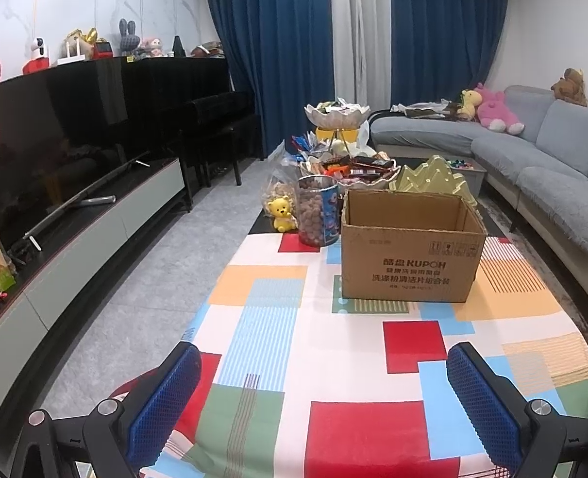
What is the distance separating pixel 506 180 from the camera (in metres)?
1.388

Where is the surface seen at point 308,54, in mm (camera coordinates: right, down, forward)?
(89, -1739, 2421)

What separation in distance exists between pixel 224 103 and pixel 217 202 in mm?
778

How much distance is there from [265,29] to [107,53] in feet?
5.147

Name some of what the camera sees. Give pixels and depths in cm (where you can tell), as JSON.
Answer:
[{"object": "two-level snack dish", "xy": [347, 143]}, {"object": "coloured tablecloth", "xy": [342, 396], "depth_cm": 35.5}, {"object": "cardboard box", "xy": [412, 245], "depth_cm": 43.4}]

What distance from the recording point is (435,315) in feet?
1.504

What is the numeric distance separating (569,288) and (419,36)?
2.528 meters

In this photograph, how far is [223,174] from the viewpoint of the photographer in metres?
2.660

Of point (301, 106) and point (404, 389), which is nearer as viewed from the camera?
point (404, 389)

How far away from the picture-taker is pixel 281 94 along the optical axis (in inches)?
103.66

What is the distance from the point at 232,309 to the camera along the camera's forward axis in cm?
52.8

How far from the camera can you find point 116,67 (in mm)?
1422

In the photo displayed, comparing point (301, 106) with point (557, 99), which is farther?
point (301, 106)

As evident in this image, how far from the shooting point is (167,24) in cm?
195.6

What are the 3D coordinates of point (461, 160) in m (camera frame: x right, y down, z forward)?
(1.209, -0.599, 1.891)

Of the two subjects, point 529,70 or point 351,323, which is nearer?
point 351,323

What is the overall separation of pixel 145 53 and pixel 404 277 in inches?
88.52

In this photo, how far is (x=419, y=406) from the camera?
0.320m
